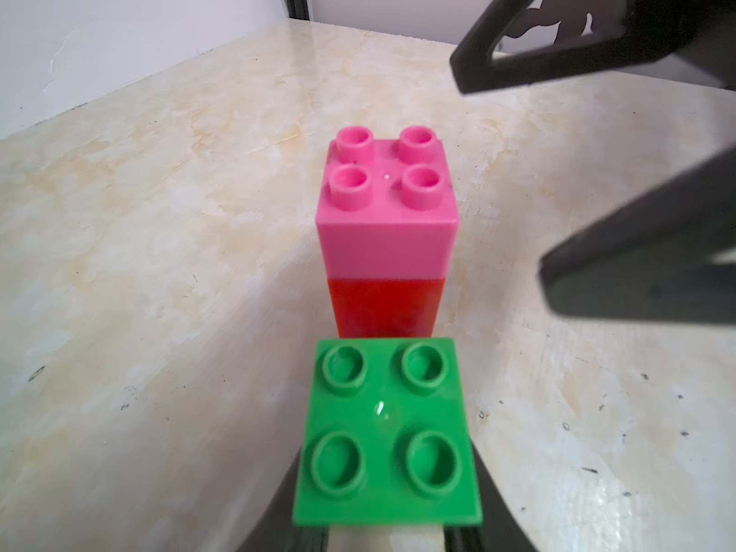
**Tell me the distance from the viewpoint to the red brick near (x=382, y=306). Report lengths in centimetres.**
Along the camera's viewing axis, the red brick near (x=382, y=306) is 8.7 cm out.

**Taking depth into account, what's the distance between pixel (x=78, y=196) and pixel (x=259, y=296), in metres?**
The distance from pixel (x=78, y=196) to pixel (x=259, y=296) is 0.198 m.

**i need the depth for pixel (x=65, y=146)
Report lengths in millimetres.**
From the viewpoint of this photo, pixel (x=65, y=146) is 312 mm away.

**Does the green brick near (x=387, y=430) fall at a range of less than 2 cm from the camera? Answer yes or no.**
no

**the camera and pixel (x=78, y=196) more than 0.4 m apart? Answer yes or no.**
no

